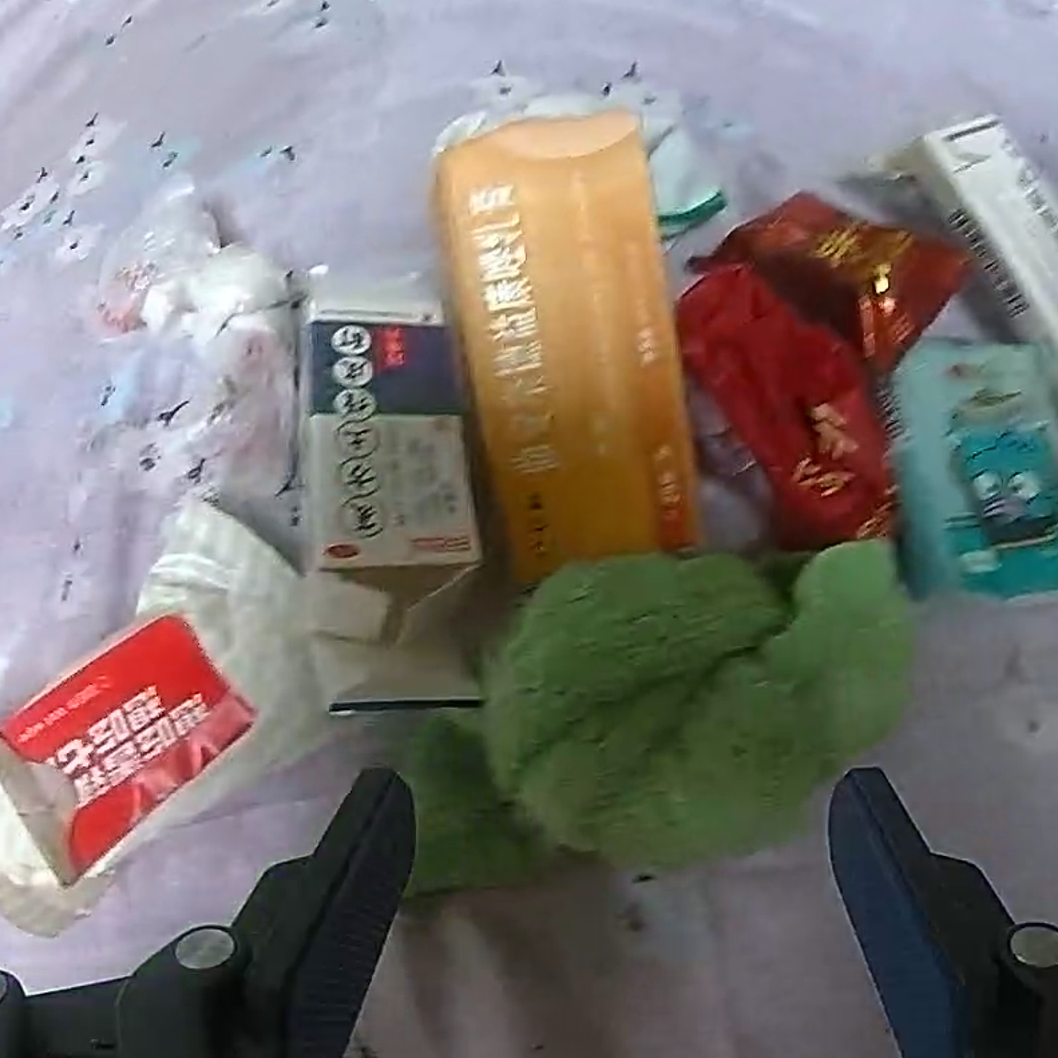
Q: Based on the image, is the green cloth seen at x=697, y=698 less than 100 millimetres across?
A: yes
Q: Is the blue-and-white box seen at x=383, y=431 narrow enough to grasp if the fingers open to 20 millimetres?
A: no
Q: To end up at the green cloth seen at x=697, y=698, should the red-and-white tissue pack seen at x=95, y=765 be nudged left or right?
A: right
